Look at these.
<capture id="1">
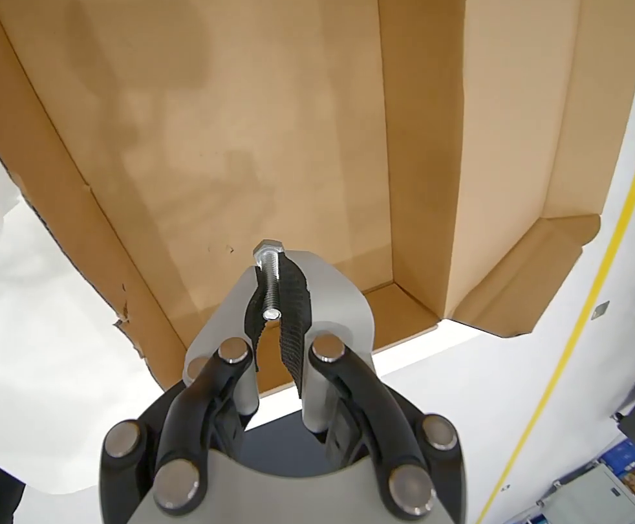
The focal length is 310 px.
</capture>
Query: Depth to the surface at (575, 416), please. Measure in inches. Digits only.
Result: 118.3
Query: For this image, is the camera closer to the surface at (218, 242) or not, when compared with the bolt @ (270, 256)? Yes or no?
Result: No
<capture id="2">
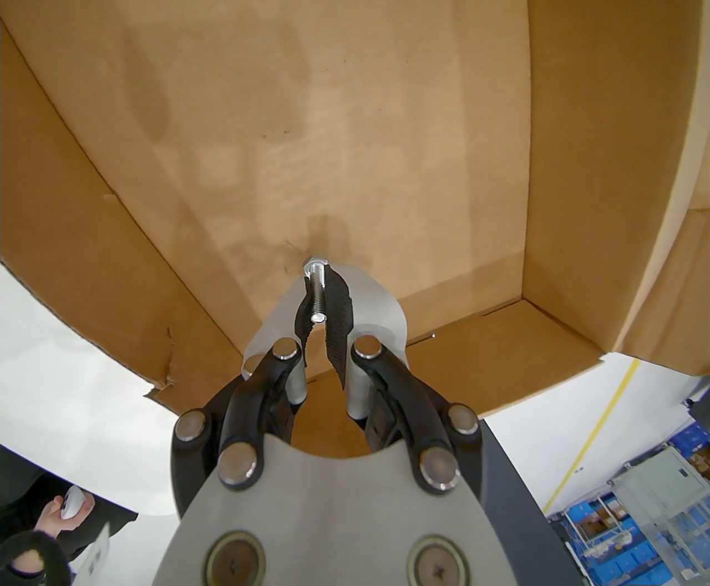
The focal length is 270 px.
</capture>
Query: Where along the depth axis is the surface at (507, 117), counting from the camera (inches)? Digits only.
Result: 5.0
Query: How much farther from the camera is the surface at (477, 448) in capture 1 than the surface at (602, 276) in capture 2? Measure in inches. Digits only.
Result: 99.7
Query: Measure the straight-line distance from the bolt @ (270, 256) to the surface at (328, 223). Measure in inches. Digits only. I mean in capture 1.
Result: 5.1
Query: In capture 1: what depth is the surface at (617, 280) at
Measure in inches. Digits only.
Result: 73.8
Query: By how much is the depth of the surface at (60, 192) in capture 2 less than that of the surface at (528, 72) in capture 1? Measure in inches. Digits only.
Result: 5.0
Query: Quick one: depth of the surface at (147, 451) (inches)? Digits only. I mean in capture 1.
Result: 2.6
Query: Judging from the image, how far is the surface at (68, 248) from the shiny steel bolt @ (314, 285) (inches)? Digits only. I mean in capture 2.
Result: 3.5
